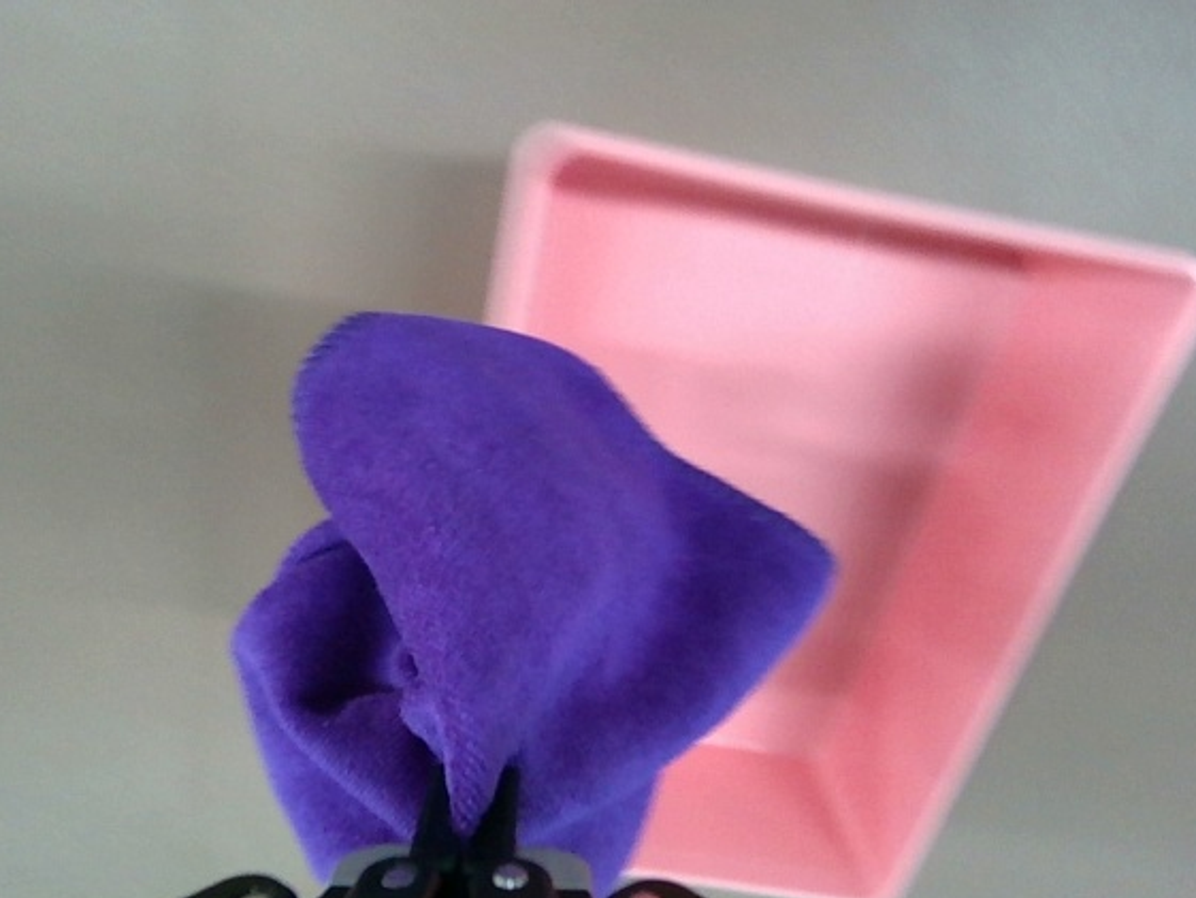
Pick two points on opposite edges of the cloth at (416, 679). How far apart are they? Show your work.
Real size ≈ 12.0 cm
Opposite edges: (299, 837), (624, 403)
Size in the image = √((624 - 299)² + (837 - 403)²) = 542 px
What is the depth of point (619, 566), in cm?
16.3
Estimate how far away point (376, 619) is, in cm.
16.2
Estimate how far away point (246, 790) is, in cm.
51.9
